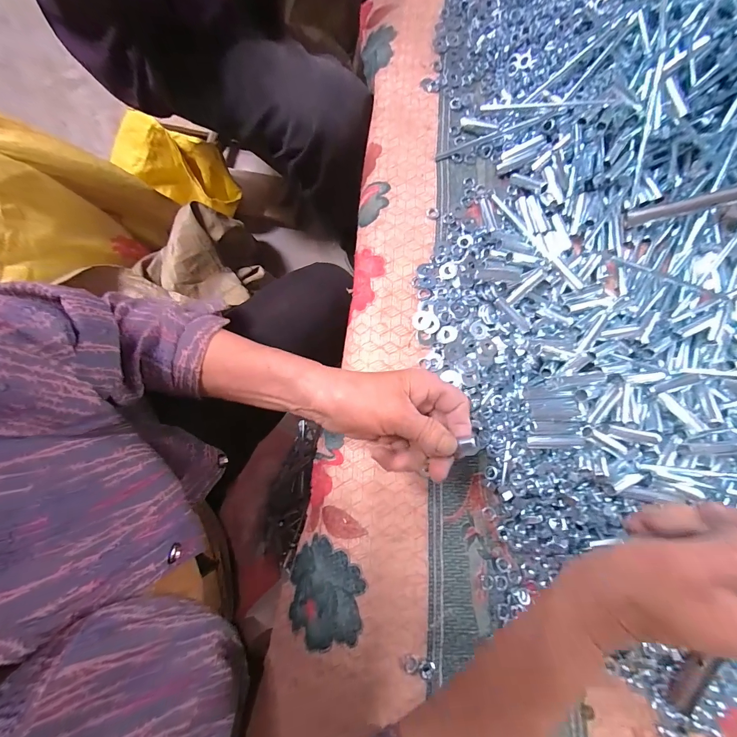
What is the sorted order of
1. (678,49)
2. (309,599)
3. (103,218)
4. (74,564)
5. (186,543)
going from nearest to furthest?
(74,564) < (186,543) < (309,599) < (678,49) < (103,218)

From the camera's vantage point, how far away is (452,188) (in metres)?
0.38

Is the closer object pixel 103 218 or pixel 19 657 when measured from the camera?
pixel 19 657

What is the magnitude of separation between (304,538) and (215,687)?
0.420ft

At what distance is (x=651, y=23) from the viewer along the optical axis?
15.28 inches

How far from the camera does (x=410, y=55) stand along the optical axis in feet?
1.36

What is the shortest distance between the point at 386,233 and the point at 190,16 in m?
0.37

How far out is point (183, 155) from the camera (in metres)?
0.78

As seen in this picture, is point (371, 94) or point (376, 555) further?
point (371, 94)

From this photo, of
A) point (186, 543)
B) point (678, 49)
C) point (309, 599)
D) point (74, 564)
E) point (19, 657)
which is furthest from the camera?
point (678, 49)

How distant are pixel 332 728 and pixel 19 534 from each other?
27.8 cm

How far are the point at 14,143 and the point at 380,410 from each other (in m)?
0.70

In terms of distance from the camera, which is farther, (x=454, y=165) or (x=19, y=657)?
(x=454, y=165)

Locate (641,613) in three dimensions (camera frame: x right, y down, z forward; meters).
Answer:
(0.150, 0.135, 0.186)

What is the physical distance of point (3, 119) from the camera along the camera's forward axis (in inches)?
19.43

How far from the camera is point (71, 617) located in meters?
0.18

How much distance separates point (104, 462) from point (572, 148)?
52.2 cm

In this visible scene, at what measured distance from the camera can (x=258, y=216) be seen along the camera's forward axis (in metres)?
0.89

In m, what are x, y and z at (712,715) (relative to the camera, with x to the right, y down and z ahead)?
(0.289, 0.292, 0.284)

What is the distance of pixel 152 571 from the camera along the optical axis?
240 millimetres

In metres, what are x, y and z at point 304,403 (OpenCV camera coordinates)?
(-0.050, 0.027, 0.267)

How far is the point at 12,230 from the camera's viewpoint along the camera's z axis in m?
0.57

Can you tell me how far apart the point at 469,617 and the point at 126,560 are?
276mm
